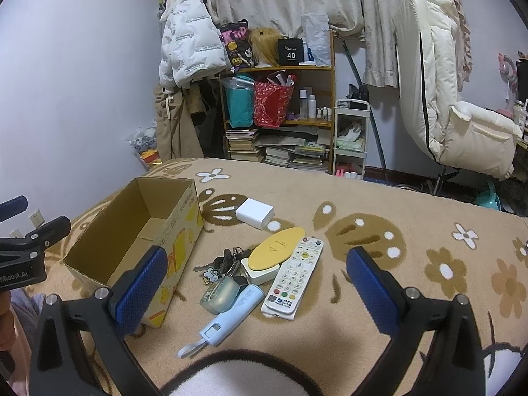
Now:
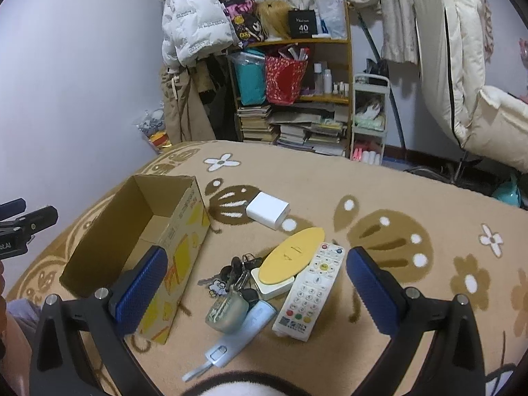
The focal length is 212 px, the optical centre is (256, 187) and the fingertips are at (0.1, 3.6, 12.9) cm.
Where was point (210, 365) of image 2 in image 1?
[205, 343]
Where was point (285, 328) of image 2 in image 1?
[273, 304]
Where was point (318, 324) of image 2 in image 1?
[302, 301]
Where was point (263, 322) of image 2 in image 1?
[252, 302]
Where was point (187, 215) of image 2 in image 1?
[186, 211]
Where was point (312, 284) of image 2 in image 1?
[295, 268]
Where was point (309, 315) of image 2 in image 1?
[294, 293]
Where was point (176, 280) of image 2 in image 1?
[174, 267]
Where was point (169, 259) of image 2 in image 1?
[169, 250]
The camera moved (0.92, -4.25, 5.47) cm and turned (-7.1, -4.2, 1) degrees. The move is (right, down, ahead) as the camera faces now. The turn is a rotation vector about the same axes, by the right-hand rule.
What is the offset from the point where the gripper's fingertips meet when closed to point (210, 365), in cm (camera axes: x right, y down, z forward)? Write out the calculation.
Same point in image 1: (205, 343)
Lens distortion: too large to triangulate
Depth ≈ 18.3 cm
Right of the camera ≈ -5.5 cm
Down from the camera ≈ 21.7 cm
From the fingertips = (right, down, depth) - fingertips = (-5.5, 21.7, 18.3) - (0.1, 3.6, 12.9) = (-5.6, 18.1, 5.4) cm
Between the fingers? no
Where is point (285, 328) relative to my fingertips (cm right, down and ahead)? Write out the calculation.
Same point in image 1: (273, 304)
Lens distortion: too large to triangulate
Depth ≈ 20.1 cm
Right of the camera ≈ 3.3 cm
Down from the camera ≈ 16.2 cm
From the fingertips = (right, down, depth) - fingertips = (3.3, 16.2, 20.1) - (0.1, 3.6, 12.9) = (3.2, 12.6, 7.2) cm
Between the fingers? no
